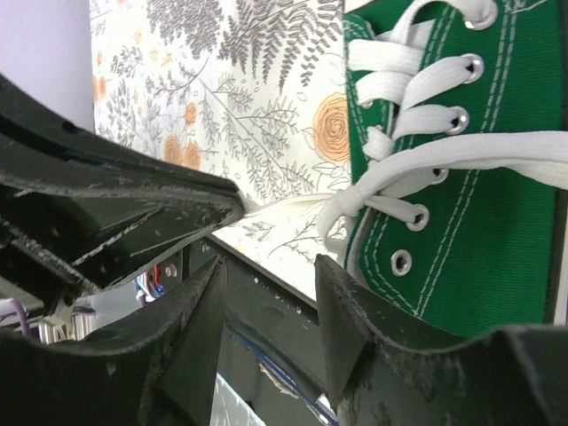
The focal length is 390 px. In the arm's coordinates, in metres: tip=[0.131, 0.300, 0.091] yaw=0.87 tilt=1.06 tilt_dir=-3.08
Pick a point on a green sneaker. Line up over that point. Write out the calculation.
Green sneaker: at (479, 74)
Spot straight below the gripper: (396, 232)
Error right in the picture ~ 0.052 m
Error up in the picture ~ 0.067 m
Picture right, in the arm's axes = (cos(yaw), sin(yaw)) = (cos(0.87), sin(0.87)) = (0.645, 0.764)
Picture up, in the arm's axes = (-sin(yaw), cos(yaw)) = (-0.764, 0.645)
Move = error right * picture right + error up * picture up = 0.052 * (0.645, 0.764) + 0.067 * (-0.764, 0.645) = (-0.018, 0.083) m
Goal = tip + move = (0.131, 0.300) + (-0.018, 0.083) = (0.113, 0.383) m
Distance to move = sqrt((-0.018)**2 + 0.083**2) = 0.085 m
Already lined up (within 0.02 m)? 0.085 >= 0.02, so no
